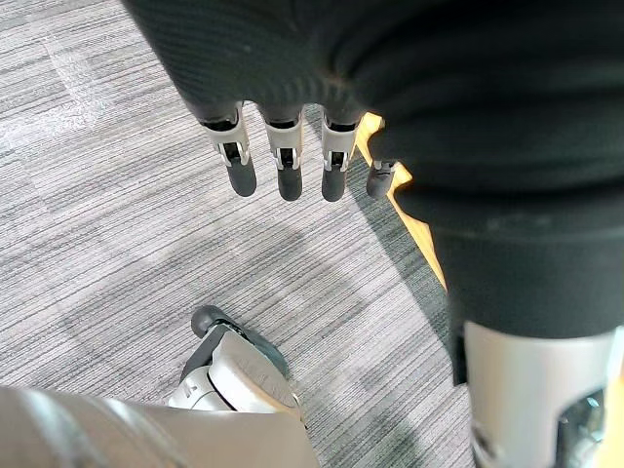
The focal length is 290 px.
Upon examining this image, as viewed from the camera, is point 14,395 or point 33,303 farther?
point 33,303

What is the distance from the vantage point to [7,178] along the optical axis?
480 millimetres

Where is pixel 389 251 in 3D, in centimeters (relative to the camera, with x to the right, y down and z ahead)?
(14.1, 1.6, 60.6)

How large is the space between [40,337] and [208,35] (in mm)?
595

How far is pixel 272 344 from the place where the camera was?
0.52 meters

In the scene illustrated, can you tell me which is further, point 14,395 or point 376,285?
point 376,285

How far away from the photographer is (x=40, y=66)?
20.56 inches

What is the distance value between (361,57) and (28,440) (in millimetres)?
157

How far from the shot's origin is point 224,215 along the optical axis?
54.2 cm

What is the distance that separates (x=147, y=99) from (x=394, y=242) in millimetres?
551

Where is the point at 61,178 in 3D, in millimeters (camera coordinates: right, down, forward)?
(-439, -109, 498)

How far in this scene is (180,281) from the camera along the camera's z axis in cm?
50.6

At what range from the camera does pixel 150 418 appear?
0.480ft

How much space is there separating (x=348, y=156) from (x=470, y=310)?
4.73 inches

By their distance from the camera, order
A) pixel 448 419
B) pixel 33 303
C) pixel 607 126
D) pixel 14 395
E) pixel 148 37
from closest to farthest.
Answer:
pixel 607 126, pixel 148 37, pixel 14 395, pixel 33 303, pixel 448 419

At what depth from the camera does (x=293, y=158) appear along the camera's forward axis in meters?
0.16

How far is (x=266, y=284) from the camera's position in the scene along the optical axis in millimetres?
535

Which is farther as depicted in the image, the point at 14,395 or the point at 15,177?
the point at 15,177

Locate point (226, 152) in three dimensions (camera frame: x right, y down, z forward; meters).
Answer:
(-0.046, -0.045, 0.145)

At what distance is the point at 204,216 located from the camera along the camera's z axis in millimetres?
534

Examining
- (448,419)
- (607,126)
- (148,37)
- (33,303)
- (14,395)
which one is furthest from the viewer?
(448,419)

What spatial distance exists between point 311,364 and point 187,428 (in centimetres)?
39.0

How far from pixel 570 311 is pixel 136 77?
718 mm
